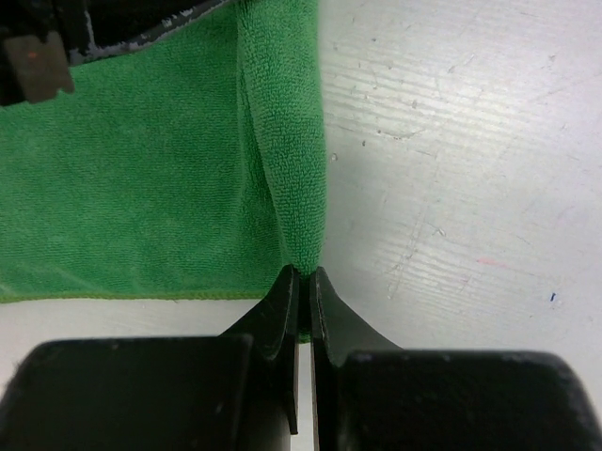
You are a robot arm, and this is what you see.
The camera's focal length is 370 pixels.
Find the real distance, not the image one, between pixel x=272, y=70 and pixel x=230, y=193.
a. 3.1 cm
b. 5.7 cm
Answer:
b. 5.7 cm
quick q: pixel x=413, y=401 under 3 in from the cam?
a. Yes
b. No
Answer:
a. Yes
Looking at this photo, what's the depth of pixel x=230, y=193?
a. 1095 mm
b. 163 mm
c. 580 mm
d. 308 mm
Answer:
b. 163 mm
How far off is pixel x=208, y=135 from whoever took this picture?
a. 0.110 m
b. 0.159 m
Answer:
b. 0.159 m
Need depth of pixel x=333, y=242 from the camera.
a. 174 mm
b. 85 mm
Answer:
a. 174 mm
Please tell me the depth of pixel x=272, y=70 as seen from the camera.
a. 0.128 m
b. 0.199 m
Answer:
a. 0.128 m
